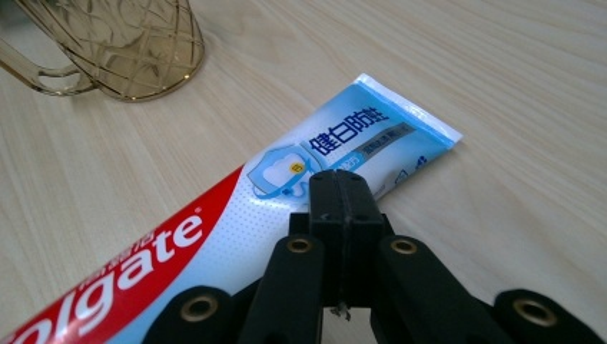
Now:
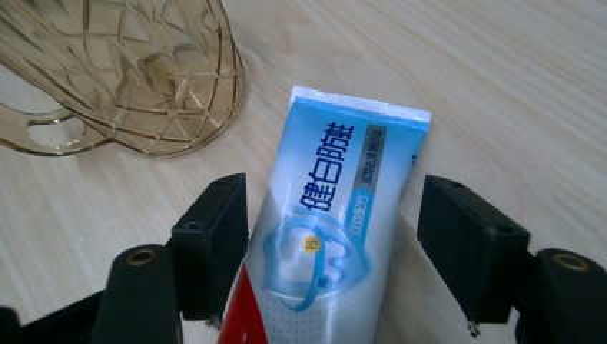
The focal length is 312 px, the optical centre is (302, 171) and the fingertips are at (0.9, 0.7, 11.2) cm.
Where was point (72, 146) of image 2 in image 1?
[68, 90]
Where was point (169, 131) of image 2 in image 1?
[141, 75]
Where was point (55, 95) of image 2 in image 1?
[56, 34]
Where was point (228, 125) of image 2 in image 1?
[187, 80]
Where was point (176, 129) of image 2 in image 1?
[145, 75]
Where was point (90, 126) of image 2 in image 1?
[81, 69]
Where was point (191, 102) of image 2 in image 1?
[156, 52]
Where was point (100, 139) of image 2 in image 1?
[89, 84]
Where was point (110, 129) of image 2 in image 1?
[95, 68]
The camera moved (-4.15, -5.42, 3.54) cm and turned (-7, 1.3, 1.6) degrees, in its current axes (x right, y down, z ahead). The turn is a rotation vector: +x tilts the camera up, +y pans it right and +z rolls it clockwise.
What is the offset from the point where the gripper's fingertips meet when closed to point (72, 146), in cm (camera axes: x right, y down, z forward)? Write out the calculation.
In image 1: (68, 90)
Lens distortion: small
With the camera's turn undone = (68, 90) rotated by (7, -1.3, -1.6) degrees = (44, 53)
Shift in y = 53 - 146 = -93 px
Pixels from centre = 53 - 171 = -118 px
Depth = (focal length * move down - pixels from centre * move ahead) / shift = (312 * (-5.42) - (-118) * 3.54) / (-93) = (-1691.04 - (-417.72)) / (-93) = -1273.32 / (-93) = 13.7 cm
Right of the camera = (x - centre x) * depth / focal length = (72 - 302) * 13.7 / 312 = -10.1 cm
Down from the camera = (y - centre y) * depth / focal length = (146 - 171) * 13.7 / 312 = -1.1 cm
Offset = (right, down, depth) - fingertips = (-10.1, -1.1, 13.7) - (0.9, 0.7, 11.2) = (-11.0, -1.8, 2.5) cm
Between the fingers? no
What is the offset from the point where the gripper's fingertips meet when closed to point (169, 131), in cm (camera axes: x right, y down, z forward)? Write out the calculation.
In image 1: (141, 75)
Lens distortion: small
With the camera's turn undone = (141, 75) rotated by (7, -1.3, -1.6) degrees = (121, 35)
Shift in y = 35 - 131 = -96 px
Pixels from centre = 35 - 171 = -136 px
Depth = (focal length * move down - pixels from centre * move ahead) / shift = (312 * (-5.42) - (-136) * 3.54) / (-96) = (-1691.04 - (-481.44)) / (-96) = -1209.6 / (-96) = 12.6 cm
Right of the camera = (x - centre x) * depth / focal length = (169 - 302) * 12.6 / 312 = -5.4 cm
Down from the camera = (y - centre y) * depth / focal length = (131 - 171) * 12.6 / 312 = -1.6 cm
Offset = (right, down, depth) - fingertips = (-5.4, -1.6, 12.6) - (0.9, 0.7, 11.2) = (-6.3, -2.3, 1.4) cm
Between the fingers? no
